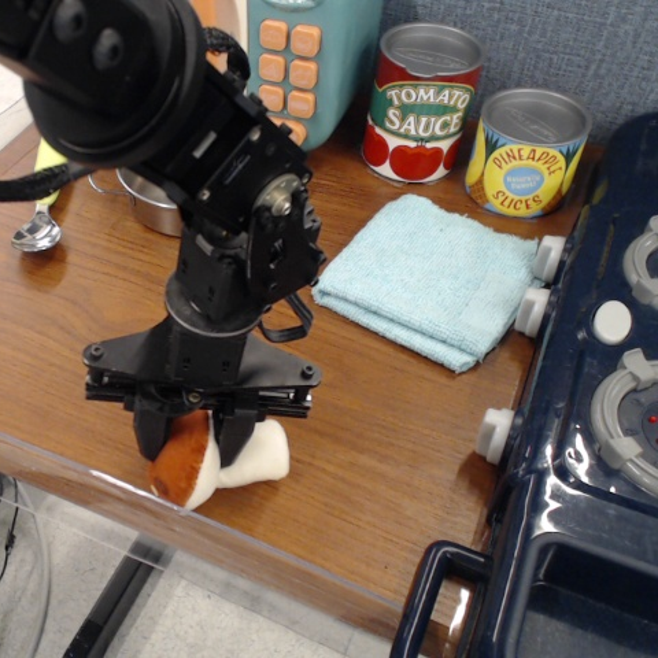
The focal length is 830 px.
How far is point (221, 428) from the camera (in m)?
0.395
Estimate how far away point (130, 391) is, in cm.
36.6
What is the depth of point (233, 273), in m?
0.291
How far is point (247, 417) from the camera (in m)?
0.364
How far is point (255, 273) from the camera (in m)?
0.284
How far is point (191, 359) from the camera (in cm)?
33.8
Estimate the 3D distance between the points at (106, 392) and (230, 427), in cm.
5.7
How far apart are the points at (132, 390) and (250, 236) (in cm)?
12.3
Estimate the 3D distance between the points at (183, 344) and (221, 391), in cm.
4.9
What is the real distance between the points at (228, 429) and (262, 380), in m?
0.031
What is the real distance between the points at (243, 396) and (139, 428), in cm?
4.9
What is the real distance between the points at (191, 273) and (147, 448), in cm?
11.1
